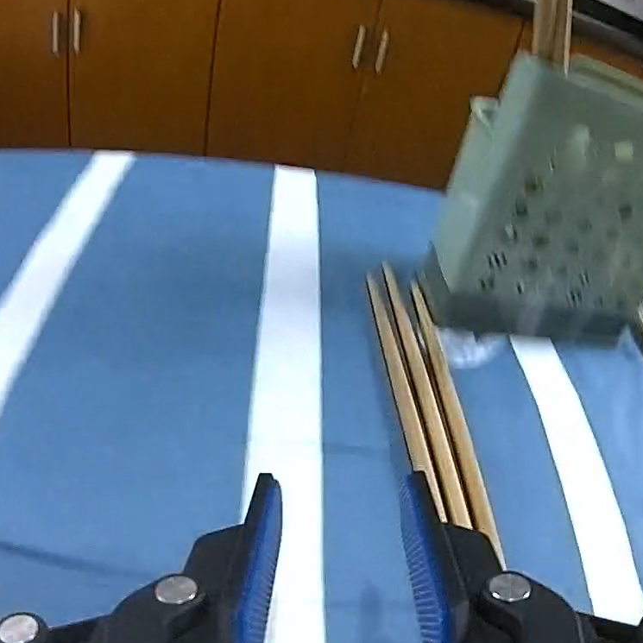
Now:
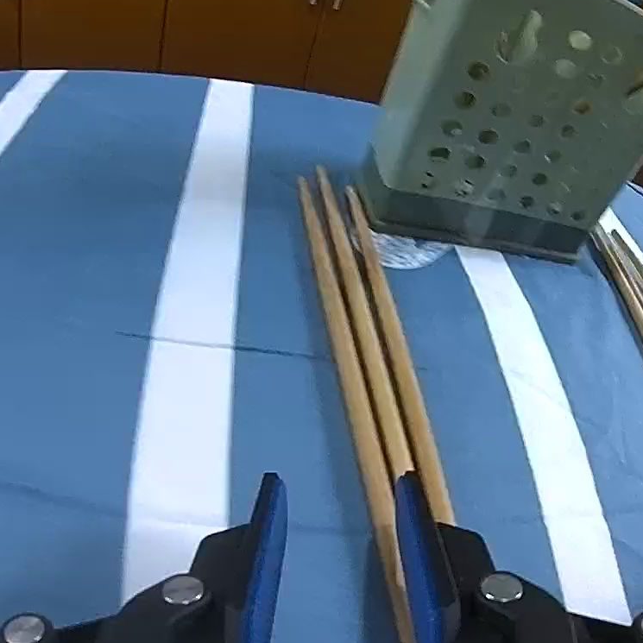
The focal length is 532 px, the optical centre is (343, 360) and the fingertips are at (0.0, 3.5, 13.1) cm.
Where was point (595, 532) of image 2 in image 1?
[631, 596]
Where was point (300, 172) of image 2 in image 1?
[368, 270]
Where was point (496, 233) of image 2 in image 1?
[548, 324]
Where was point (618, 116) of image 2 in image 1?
out of view
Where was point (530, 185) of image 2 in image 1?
[578, 282]
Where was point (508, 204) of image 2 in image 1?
[558, 298]
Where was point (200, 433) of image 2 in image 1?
[296, 528]
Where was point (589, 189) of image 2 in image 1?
[631, 281]
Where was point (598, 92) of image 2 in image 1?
[639, 194]
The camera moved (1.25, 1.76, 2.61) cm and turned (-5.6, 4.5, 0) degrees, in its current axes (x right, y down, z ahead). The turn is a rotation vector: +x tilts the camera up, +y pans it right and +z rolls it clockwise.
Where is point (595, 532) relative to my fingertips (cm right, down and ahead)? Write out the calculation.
Same point in image 1: (631, 596)
Lens distortion: too large to triangulate
Estimated depth ≈ 16.7 cm
Right of the camera ≈ 9.0 cm
Down from the camera ≈ 6.1 cm
From the fingertips = (right, down, depth) - fingertips = (9.0, 6.1, 16.7) - (0.0, 3.5, 13.1) = (9.0, 2.6, 3.6) cm
If I closed now, would that point be between the fingertips? no
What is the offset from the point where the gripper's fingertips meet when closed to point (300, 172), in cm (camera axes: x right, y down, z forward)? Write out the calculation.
Same point in image 1: (368, 270)
Lens distortion: too large to triangulate
Estimated depth ≈ 25.9 cm
Right of the camera ≈ -2.2 cm
Down from the camera ≈ -9.6 cm
From the fingertips = (right, down, depth) - fingertips = (-2.2, -9.6, 25.9) - (0.0, 3.5, 13.1) = (-2.2, -13.1, 12.8) cm
If I closed now, would that point be between the fingertips? no
